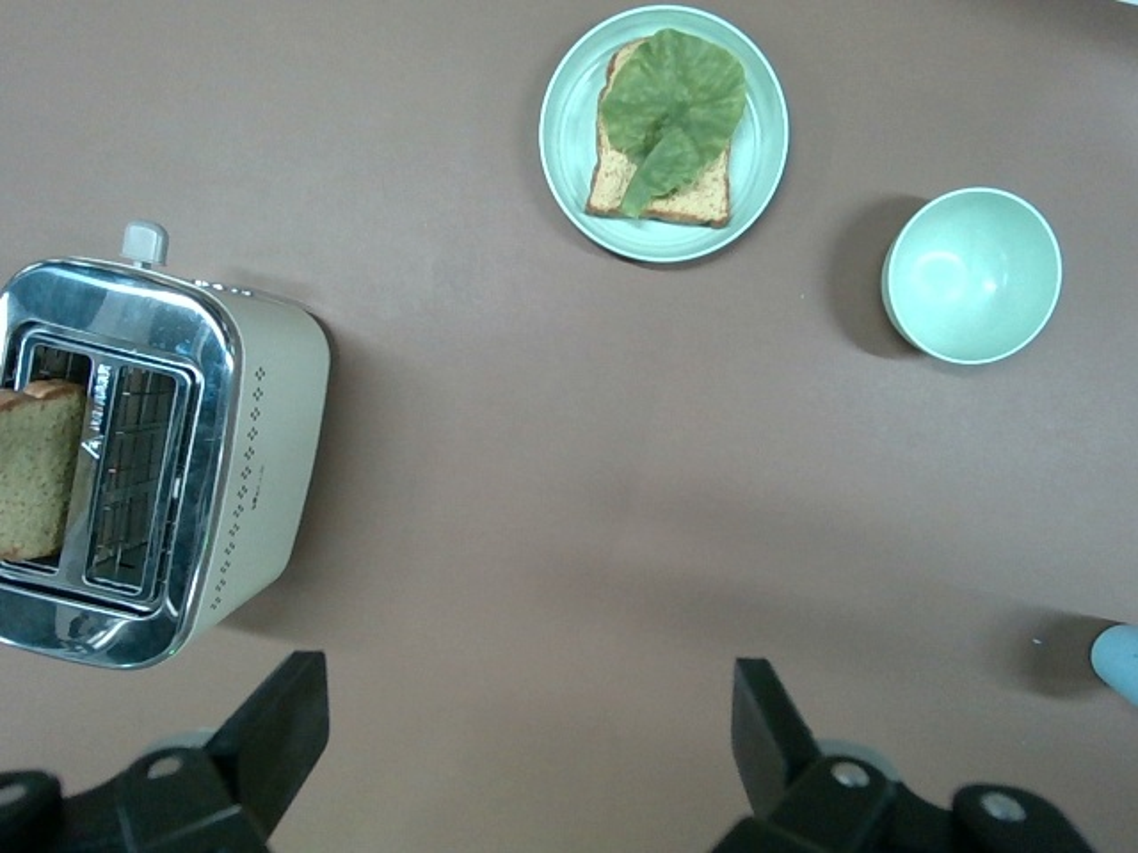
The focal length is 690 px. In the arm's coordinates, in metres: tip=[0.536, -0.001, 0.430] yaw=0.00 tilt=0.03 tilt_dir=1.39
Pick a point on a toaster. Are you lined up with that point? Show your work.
Toaster: at (203, 374)
Going straight down, the gripper lands at: (561, 474)
Gap right in the image ≈ -0.212 m
Gap up in the image ≈ 0.088 m
Image right, in the arm's axes = (cos(yaw), sin(yaw)) = (cos(0.00), sin(0.00)) = (1.000, 0.000)
Image up, in the arm's axes = (-sin(yaw), cos(yaw)) = (0.000, 1.000)
Move = gap right × image right + gap up × image up = -0.212 × (1.000, 0.000) + 0.088 × (0.000, 1.000) = (-0.212, 0.088) m
Target = tip + move = (0.536, -0.001) + (-0.212, 0.088) = (0.324, 0.087) m
Length of the move = √((-0.212)² + 0.088²) = 0.230 m
Lined up (within 0.02 m)? 0.230 ≥ 0.02, so no
